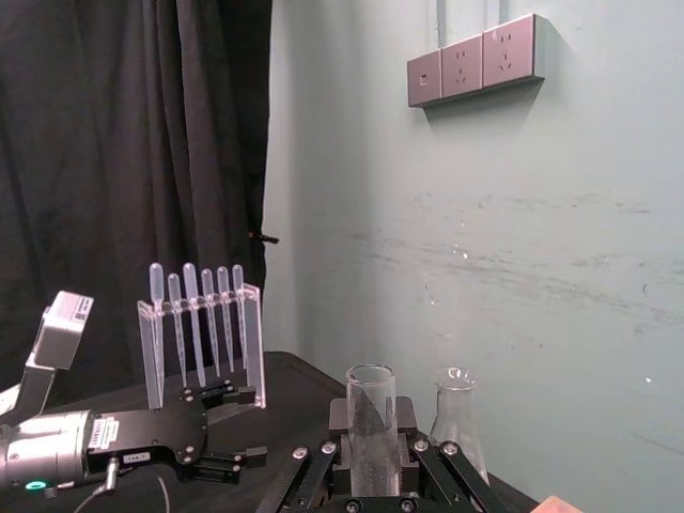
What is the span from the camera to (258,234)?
1.201m

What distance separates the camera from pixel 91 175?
104.0 centimetres

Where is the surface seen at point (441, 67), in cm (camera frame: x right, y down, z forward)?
(16.9, -34.6, 74.1)

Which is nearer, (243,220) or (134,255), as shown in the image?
(243,220)

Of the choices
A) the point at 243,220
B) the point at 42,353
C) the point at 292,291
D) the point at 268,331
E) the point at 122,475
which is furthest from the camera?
the point at 268,331

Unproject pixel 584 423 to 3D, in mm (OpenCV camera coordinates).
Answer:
(376, 254, 660)

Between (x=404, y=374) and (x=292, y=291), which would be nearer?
(x=404, y=374)

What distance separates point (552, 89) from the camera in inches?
24.88

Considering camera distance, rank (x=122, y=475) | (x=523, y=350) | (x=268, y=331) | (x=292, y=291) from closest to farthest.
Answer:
(x=122, y=475)
(x=523, y=350)
(x=292, y=291)
(x=268, y=331)

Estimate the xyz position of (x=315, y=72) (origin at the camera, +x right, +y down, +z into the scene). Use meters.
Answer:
(-0.083, -0.520, 1.139)

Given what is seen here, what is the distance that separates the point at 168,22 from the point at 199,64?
0.153 metres

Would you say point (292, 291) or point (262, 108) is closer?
point (262, 108)

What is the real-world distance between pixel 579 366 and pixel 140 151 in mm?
1044

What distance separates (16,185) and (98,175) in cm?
17.0

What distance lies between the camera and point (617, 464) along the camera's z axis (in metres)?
0.626

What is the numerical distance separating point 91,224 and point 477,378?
98.1cm

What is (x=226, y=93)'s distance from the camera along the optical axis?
914 millimetres

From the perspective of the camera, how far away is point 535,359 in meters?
0.714

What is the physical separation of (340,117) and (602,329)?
76.7 cm

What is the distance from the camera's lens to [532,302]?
0.706 metres

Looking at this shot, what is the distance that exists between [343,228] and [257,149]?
0.326 meters

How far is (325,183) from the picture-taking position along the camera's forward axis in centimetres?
117.3

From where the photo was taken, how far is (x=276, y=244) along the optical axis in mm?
1345
